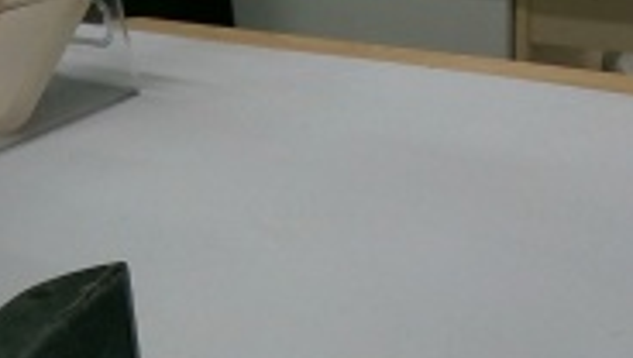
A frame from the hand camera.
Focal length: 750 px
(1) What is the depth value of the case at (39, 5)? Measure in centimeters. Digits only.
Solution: 45.2
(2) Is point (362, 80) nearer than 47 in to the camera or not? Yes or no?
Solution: Yes
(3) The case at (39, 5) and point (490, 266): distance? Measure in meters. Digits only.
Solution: 0.308
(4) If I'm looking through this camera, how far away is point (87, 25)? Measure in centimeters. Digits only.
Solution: 47.9
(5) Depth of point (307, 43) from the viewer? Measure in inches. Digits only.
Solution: 25.3
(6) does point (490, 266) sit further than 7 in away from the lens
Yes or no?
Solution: Yes
